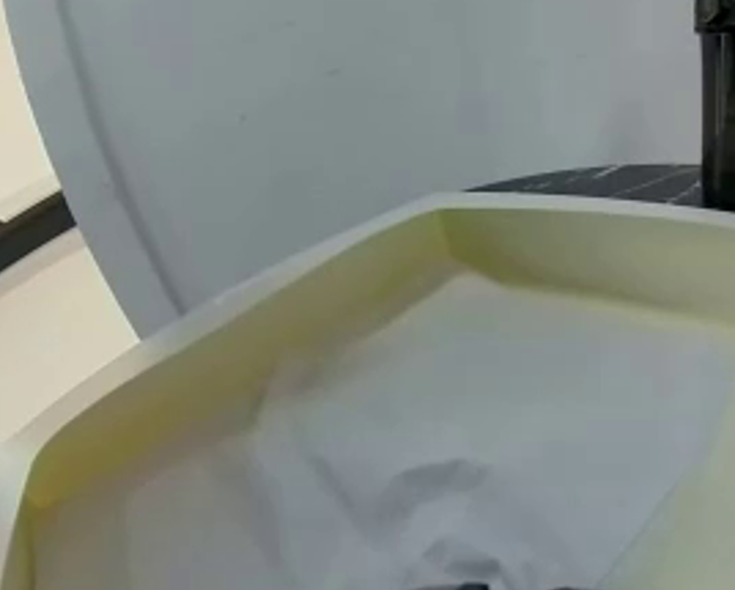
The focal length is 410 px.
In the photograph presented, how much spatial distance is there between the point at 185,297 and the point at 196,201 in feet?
0.790

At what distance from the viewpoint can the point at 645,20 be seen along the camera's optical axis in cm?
60.3

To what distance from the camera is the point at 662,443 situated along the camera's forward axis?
120mm

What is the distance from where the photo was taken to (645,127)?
0.688 meters

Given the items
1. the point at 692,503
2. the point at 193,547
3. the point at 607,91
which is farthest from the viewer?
the point at 607,91

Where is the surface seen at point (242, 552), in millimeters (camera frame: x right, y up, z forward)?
(-56, -100, 152)

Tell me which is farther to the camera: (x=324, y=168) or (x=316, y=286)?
(x=324, y=168)

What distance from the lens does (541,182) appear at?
20.81 inches

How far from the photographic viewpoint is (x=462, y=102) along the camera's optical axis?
1154 millimetres

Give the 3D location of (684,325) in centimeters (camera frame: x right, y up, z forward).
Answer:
(15.7, -0.9, 16.9)

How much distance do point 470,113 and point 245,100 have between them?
0.594 metres

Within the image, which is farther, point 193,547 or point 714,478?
point 193,547

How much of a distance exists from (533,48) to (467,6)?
0.269 meters

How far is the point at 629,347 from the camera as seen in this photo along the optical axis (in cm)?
16.9

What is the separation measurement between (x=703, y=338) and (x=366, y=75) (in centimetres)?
109.9

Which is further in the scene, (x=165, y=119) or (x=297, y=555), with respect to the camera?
(x=165, y=119)

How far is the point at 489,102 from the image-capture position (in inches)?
43.93

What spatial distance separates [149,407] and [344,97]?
3.350 ft

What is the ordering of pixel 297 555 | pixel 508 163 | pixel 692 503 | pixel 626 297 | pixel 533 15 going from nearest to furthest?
pixel 692 503
pixel 297 555
pixel 626 297
pixel 533 15
pixel 508 163

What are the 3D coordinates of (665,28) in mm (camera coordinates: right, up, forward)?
(470, 507, 574)

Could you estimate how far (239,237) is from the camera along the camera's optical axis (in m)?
1.116

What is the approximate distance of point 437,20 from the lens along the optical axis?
3.495ft

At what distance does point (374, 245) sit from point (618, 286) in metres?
0.141
